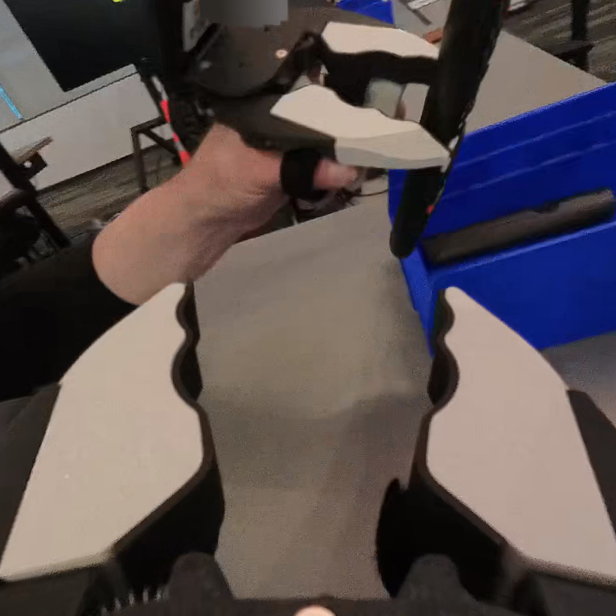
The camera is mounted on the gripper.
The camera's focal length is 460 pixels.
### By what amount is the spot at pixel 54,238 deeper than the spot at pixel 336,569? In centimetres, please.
301.6 cm

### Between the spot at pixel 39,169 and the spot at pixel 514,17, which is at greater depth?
the spot at pixel 514,17

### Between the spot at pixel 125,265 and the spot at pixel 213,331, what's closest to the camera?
the spot at pixel 125,265

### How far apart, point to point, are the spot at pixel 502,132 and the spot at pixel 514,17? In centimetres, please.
479.6 cm

